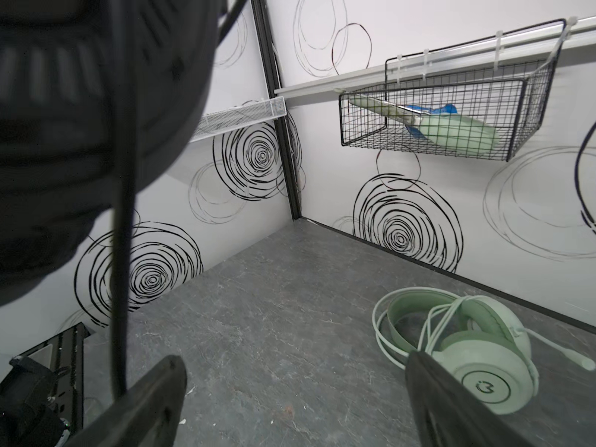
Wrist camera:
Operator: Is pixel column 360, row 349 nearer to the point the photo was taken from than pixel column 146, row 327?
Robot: Yes.
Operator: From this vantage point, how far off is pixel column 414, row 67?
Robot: 47.6 cm.
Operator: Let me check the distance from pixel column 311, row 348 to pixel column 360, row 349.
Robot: 8.9 cm.
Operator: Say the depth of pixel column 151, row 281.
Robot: 73.2 cm.
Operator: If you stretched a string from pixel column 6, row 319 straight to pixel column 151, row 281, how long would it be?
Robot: 29.1 cm.
